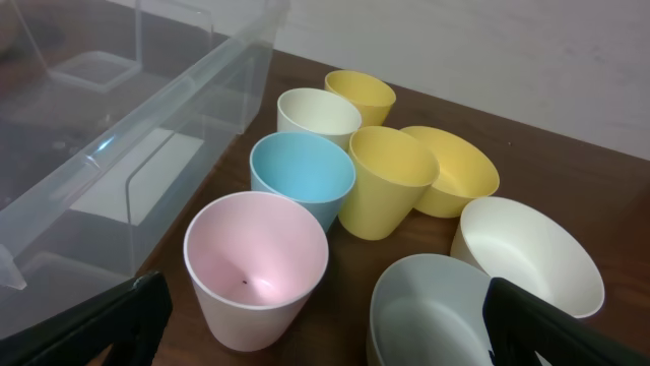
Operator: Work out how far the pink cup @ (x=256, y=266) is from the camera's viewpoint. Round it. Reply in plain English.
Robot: Depth: 24cm.
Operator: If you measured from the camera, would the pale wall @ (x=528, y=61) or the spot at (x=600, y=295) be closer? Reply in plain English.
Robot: The nearer one is the spot at (x=600, y=295).
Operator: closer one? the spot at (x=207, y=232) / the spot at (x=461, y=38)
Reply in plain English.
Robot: Going with the spot at (x=207, y=232).
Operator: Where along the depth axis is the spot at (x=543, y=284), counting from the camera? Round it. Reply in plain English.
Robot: About 31cm.
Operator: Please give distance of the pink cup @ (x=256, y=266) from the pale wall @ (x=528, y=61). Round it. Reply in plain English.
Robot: Around 54cm, point to point.
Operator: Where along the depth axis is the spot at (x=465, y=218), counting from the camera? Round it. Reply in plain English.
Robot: Its depth is about 30cm.
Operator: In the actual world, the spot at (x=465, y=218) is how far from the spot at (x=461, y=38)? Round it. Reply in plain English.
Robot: I'd say 35cm.
